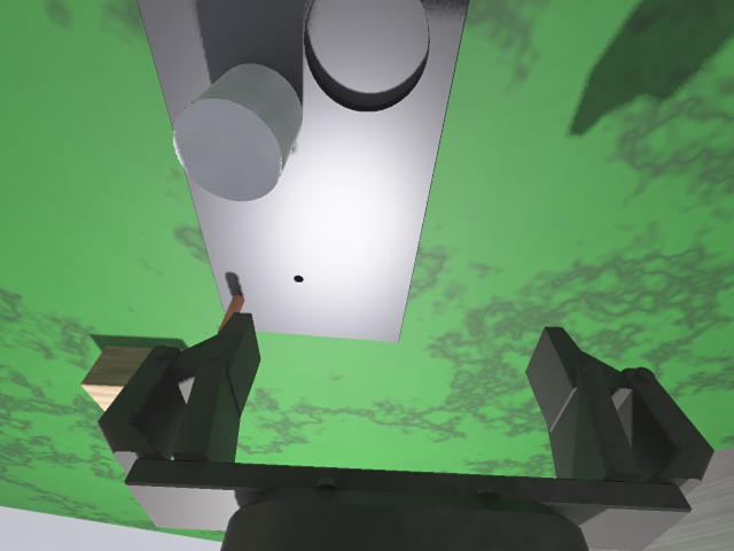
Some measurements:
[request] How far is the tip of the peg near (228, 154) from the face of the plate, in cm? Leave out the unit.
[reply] 3.9
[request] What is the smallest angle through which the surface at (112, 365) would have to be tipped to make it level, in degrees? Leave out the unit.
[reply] 90
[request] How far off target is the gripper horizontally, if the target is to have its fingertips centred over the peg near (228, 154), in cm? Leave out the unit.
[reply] 7.8
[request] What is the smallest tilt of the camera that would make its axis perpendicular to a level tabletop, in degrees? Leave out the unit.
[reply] 43
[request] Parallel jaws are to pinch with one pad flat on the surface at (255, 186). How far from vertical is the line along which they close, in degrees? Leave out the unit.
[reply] 0
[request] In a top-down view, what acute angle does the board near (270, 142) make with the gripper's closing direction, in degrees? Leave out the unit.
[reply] 88
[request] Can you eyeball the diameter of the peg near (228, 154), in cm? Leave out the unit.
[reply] 3.4
